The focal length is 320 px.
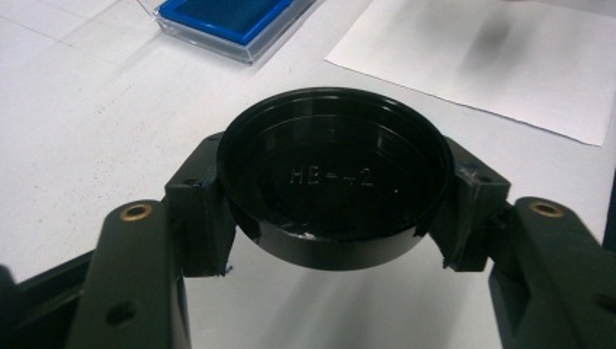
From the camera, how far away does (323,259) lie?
0.072 metres

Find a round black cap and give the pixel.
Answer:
(330, 175)

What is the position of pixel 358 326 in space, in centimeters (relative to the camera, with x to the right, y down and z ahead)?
(1.9, 5.8, 12.1)

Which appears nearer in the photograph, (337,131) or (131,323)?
(131,323)

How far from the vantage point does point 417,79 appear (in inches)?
7.20

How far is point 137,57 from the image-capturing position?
223 mm

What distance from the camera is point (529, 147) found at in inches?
5.99

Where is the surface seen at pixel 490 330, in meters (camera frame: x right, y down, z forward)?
(0.067, 0.057, 0.115)

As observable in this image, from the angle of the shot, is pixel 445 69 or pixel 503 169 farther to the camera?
pixel 445 69

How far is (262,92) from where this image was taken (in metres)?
0.191

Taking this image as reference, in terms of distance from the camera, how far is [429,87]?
178mm

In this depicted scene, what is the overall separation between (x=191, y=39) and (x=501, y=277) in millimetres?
231

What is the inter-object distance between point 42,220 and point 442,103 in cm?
21.9

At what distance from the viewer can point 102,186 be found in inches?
6.61

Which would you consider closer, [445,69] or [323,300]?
[323,300]

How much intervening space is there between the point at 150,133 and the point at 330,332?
146mm

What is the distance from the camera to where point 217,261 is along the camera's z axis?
3.23 inches
